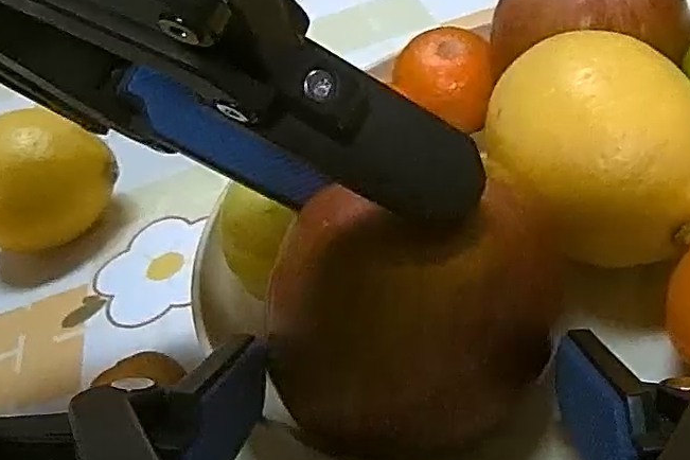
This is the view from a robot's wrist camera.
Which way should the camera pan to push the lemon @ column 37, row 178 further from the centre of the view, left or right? right
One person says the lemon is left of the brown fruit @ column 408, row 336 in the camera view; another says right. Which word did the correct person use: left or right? left
